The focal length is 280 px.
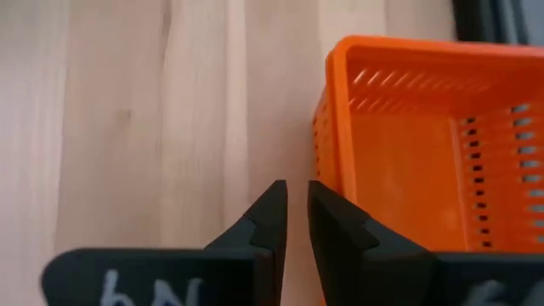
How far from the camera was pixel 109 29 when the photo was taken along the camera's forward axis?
0.13 metres

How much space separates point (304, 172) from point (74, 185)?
0.349ft

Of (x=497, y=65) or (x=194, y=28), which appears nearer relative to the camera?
(x=497, y=65)

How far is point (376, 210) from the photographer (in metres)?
0.14

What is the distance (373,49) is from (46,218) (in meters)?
0.15

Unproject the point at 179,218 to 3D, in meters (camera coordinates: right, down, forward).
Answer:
(-0.042, 0.029, 0.128)

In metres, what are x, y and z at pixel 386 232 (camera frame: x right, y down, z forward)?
(0.028, 0.019, 0.067)

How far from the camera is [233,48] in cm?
14.3

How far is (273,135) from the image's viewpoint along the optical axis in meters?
0.14

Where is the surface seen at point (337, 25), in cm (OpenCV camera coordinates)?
(3.6, -7.2, 15.3)

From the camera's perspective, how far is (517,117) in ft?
0.44

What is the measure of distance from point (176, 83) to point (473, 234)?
6.90 inches

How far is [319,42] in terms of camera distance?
0.15m

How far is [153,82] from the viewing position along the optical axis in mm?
134

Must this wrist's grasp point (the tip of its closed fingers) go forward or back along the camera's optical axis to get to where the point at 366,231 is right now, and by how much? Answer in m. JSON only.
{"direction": "back", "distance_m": 0.042}

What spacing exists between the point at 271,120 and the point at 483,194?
12.2 cm

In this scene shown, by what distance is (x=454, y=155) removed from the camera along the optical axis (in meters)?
0.16

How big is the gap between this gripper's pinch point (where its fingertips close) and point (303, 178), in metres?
0.03

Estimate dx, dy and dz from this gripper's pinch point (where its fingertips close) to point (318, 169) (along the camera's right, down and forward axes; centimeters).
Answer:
(1.3, -1.1, 2.8)

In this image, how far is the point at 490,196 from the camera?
0.473 feet

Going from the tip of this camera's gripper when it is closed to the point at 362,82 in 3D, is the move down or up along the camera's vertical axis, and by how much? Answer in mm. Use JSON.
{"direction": "up", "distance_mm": 50}

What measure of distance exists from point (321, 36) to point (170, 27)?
0.08 meters

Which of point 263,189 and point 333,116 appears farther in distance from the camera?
point 263,189

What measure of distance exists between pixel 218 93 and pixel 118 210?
72 millimetres
